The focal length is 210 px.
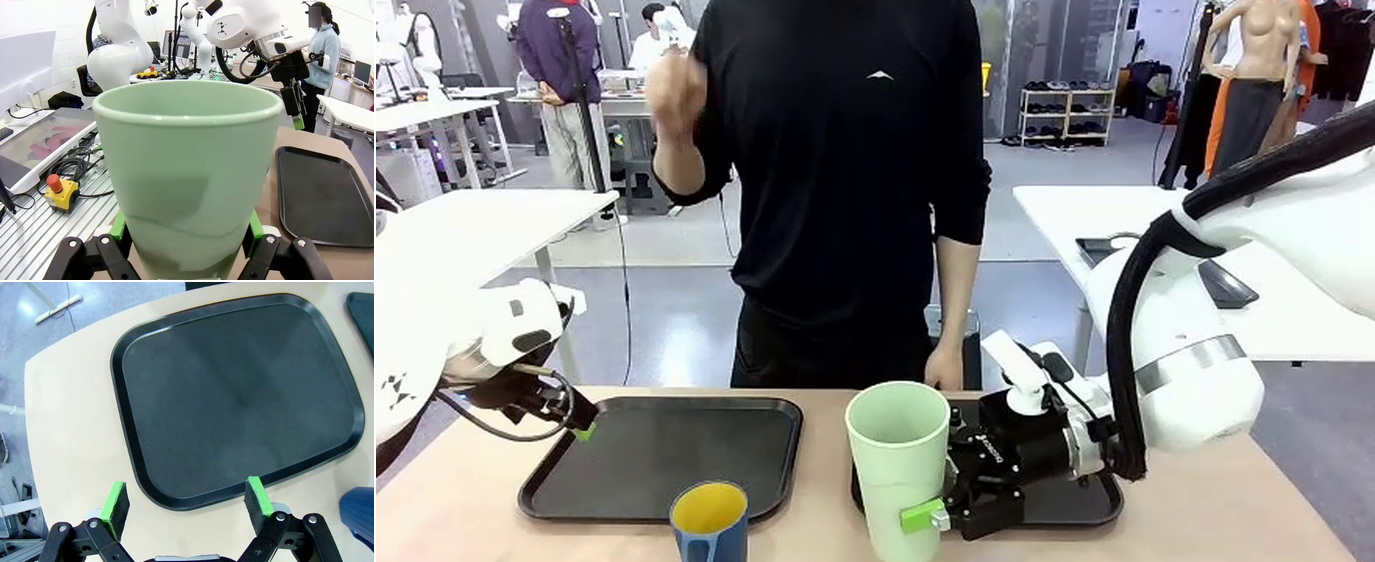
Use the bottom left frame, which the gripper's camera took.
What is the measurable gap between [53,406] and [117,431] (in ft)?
0.425

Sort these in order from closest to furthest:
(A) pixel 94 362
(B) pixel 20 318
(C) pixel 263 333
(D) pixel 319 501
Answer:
1. (D) pixel 319 501
2. (C) pixel 263 333
3. (A) pixel 94 362
4. (B) pixel 20 318

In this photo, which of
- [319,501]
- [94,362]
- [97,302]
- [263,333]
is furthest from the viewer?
[97,302]

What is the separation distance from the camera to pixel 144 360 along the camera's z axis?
0.289 metres

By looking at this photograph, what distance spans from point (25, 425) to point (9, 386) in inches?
18.71

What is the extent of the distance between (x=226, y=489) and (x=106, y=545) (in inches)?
7.79

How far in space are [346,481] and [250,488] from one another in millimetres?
239

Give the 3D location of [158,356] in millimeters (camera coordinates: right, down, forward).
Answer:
(-40, -100, 288)

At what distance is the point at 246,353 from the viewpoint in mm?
277

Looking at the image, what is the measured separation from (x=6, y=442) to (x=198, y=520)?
1.844 m

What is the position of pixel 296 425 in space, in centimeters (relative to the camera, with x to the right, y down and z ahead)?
(14.8, -0.1, 25.9)

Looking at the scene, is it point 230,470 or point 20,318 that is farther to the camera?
point 20,318

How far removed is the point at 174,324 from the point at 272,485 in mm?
263

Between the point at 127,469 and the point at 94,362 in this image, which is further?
the point at 94,362

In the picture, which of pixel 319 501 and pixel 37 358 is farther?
pixel 37 358

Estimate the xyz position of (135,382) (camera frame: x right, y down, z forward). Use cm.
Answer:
(-7.1, -6.1, 28.6)

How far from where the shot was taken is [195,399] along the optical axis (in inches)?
10.85

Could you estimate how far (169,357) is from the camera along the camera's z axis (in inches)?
11.26

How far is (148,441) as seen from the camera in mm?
274

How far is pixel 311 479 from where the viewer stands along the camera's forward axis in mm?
251

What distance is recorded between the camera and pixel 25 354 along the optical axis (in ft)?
4.562

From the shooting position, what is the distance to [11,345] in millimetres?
1432

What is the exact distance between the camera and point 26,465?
1.256m
